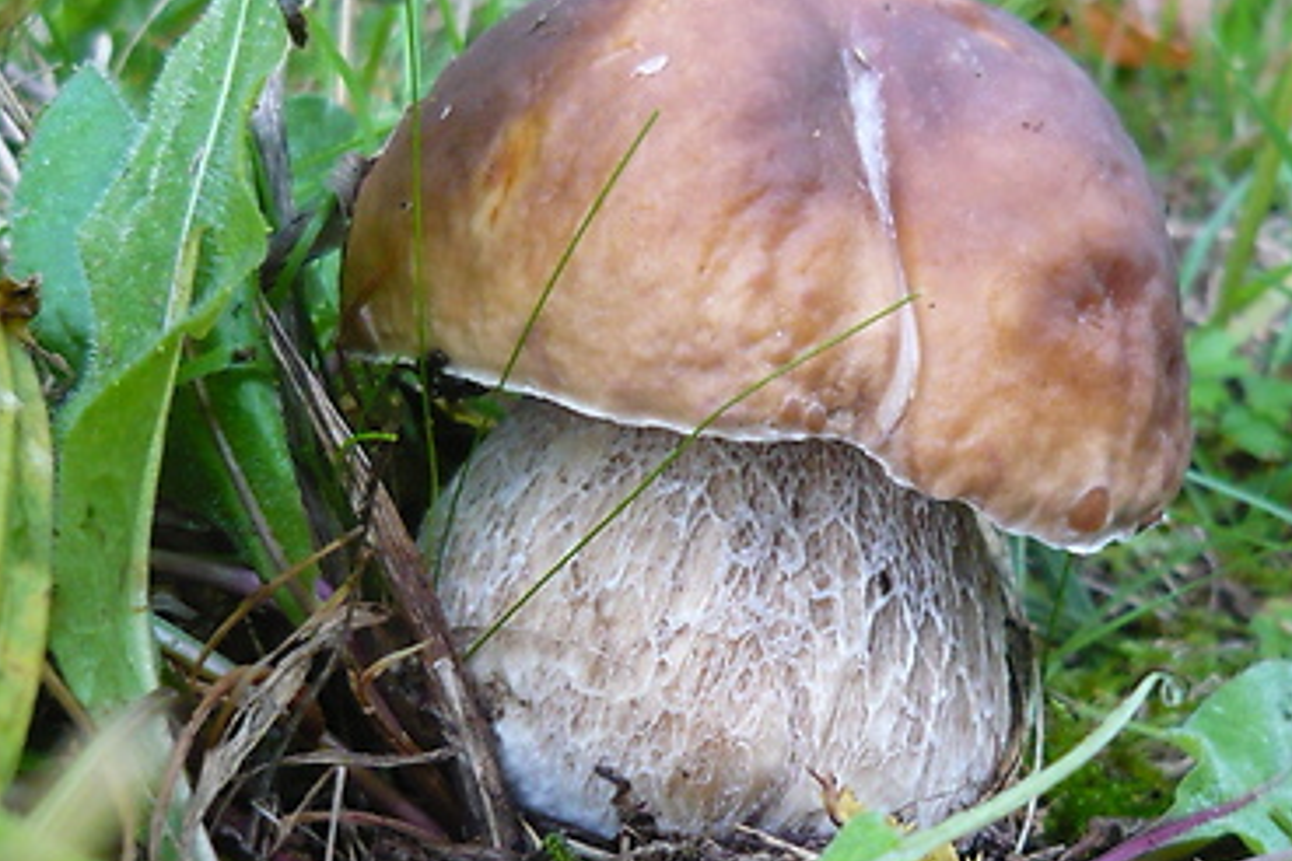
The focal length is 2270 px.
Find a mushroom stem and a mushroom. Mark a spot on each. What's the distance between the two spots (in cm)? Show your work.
Mushroom stem: pixel (726, 628), depth ≈ 29.7 cm
Mushroom: pixel (772, 376), depth ≈ 26.2 cm
Gap in the image plane ≈ 3.2 cm
Depth gap = 29.7 - 26.2 = 3.5 cm
Total distance = √(gap in the image plane² + depth gap²) = √(3.2² + 3.5²) = 4.7 cm
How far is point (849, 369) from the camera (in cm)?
26.5
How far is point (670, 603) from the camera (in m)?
0.30
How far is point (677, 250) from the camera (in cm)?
26.2
